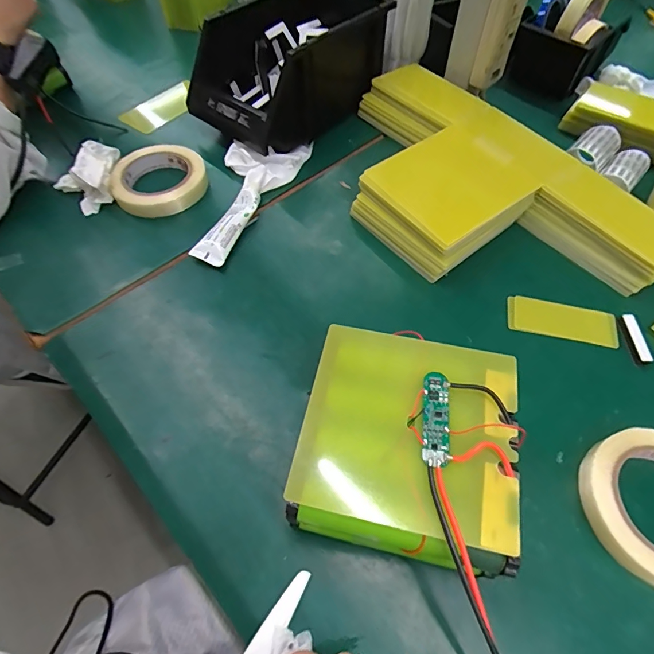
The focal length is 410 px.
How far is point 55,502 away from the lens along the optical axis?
0.957 metres

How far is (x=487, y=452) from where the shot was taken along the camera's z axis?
0.877 ft

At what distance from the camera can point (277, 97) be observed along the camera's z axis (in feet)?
1.584

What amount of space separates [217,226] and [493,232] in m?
0.310

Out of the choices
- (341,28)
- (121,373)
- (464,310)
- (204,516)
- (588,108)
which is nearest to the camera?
(204,516)

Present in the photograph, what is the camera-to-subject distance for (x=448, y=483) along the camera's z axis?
25.9 cm

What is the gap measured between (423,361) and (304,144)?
0.389 m

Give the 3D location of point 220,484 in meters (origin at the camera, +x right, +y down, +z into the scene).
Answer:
(-0.086, 0.127, 0.330)

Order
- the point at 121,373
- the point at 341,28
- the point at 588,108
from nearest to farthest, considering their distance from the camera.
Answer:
the point at 121,373
the point at 341,28
the point at 588,108

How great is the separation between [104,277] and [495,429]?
403 mm

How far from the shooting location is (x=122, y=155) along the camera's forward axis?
50.5cm

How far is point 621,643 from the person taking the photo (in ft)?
0.910

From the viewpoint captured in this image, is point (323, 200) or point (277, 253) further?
point (323, 200)

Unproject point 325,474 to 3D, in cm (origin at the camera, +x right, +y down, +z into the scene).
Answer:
(-0.1, 9.6, 26.6)

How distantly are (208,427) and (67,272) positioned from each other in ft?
0.793

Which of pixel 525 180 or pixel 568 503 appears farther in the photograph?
pixel 525 180

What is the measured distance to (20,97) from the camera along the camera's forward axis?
0.480 metres

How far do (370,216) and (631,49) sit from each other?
25.87 inches

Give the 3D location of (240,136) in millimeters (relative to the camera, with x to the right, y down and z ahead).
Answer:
(-112, -246, 532)

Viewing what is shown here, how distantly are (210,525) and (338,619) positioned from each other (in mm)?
113

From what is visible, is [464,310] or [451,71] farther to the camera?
[451,71]

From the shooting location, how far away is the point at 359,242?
47.6 centimetres

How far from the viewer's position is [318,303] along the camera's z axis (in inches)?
16.64
